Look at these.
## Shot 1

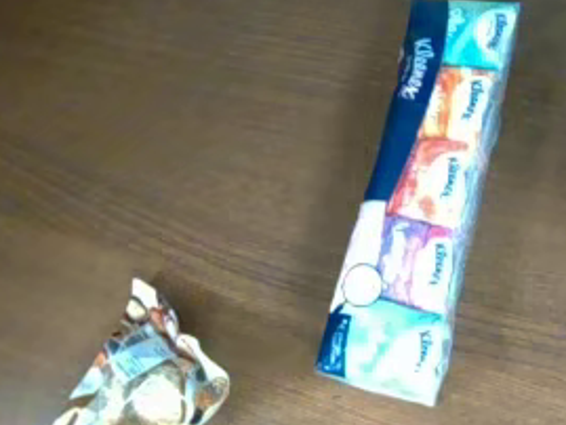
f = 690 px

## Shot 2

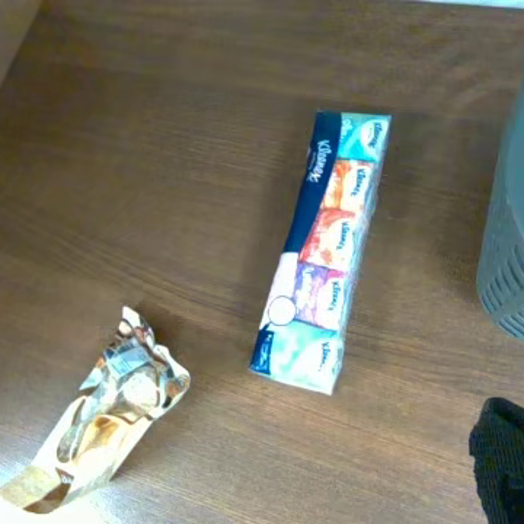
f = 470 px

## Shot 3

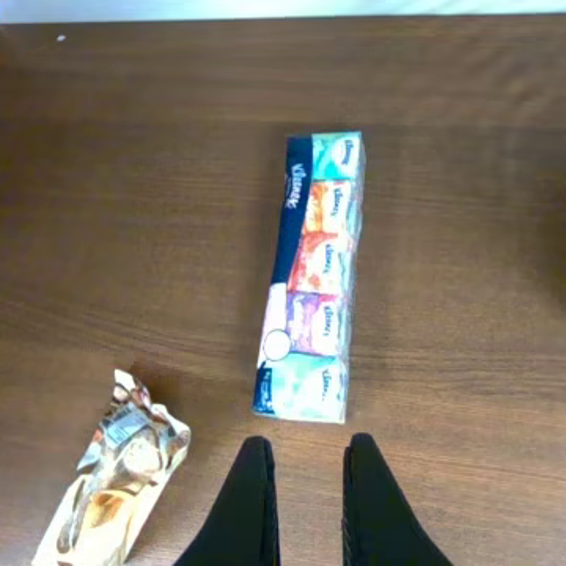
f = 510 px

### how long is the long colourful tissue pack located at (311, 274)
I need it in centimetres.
26.6 cm

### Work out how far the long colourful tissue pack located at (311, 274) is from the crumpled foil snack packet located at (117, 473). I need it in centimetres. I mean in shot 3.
24.3 cm

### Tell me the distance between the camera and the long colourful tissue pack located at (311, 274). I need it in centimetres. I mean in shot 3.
45.0 cm

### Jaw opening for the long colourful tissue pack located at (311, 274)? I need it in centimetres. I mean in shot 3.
7.1 cm

